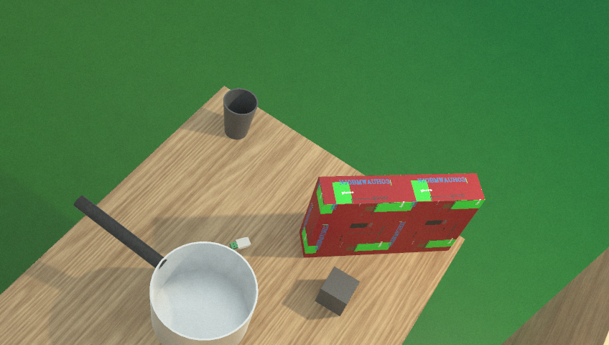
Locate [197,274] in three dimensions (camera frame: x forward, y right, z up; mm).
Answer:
(1220, -186, -176)

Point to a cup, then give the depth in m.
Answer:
[238,105], 1.394 m

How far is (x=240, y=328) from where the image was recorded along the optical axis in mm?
1088

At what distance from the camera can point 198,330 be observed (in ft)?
3.81

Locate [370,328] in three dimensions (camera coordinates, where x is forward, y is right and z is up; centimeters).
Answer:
(122.5, 11.5, -27.2)

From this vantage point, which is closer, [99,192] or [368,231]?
[368,231]

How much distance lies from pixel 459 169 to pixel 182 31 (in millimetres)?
1033

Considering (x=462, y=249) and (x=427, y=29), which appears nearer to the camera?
(x=462, y=249)

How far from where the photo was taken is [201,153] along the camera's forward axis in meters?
1.37

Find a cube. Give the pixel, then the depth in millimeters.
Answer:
(337,291), 1197 millimeters

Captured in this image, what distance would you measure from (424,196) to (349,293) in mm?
209

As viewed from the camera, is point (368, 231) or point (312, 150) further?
point (312, 150)

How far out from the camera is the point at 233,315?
3.901ft

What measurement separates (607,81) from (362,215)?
183.9 centimetres

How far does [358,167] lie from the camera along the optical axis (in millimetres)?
2194

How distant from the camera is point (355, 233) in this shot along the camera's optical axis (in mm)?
1230

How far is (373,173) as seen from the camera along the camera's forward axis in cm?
219.0

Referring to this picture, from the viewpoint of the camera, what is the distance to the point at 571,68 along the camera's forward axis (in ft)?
8.67

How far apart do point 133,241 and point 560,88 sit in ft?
6.34
